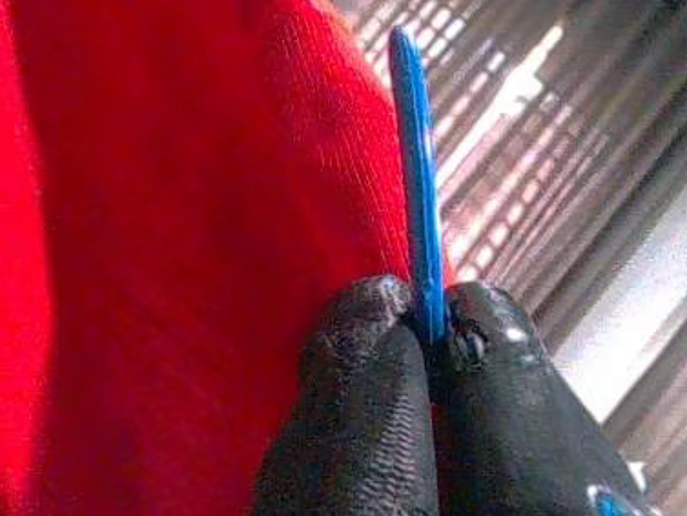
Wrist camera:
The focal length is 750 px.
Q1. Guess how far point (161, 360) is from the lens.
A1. roughly 11.9 centimeters

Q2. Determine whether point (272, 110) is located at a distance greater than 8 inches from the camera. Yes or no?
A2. no

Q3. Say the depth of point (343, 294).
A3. roughly 8.8 centimeters

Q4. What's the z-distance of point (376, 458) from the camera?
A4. roughly 6.2 centimeters

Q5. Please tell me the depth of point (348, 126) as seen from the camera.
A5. roughly 10.8 centimeters

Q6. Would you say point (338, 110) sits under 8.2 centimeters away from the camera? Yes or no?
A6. no

